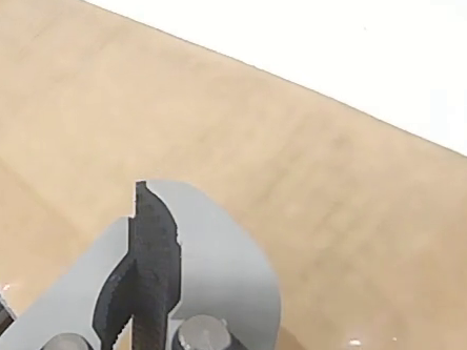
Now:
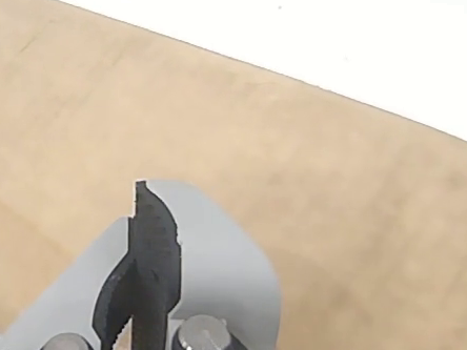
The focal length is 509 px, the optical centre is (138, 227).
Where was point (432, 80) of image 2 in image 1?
[446, 49]
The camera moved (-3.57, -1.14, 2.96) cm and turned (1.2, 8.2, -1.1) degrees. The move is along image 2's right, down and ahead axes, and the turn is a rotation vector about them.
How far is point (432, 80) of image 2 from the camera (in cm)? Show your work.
Same point in image 1: (446, 49)
Lens distortion: too large to triangulate
Depth by eye ~ 32.2 cm
